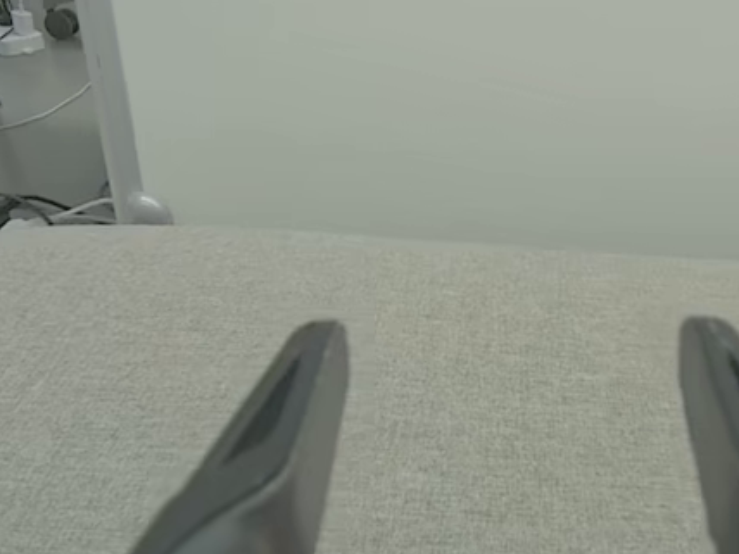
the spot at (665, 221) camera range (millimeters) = 666
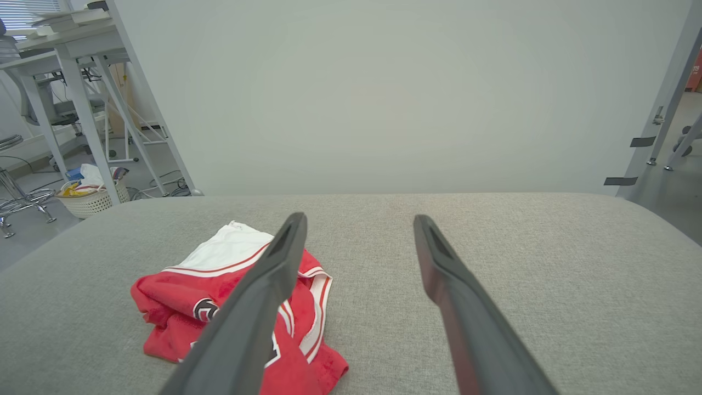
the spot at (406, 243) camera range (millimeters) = 352
